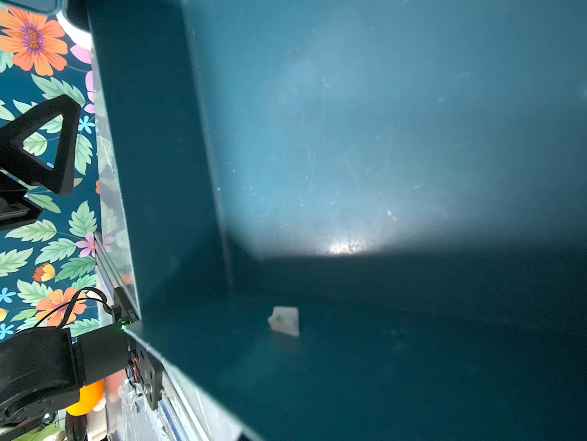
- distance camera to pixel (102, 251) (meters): 0.537
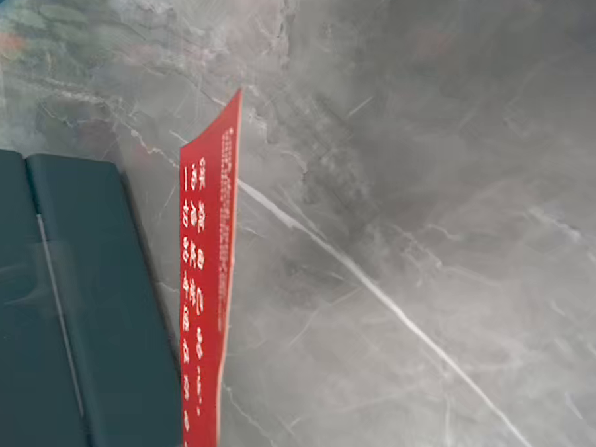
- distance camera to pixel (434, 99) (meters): 0.216
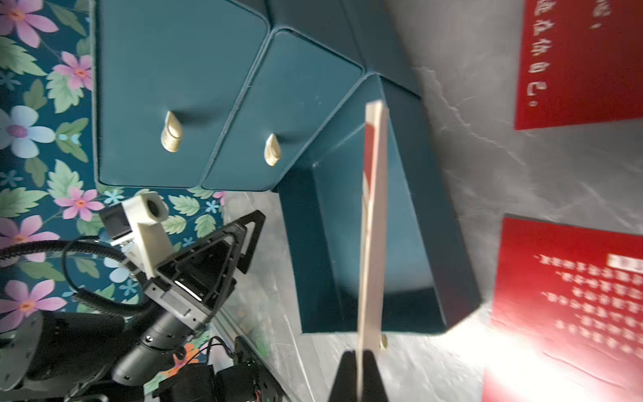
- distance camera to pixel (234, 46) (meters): 0.168
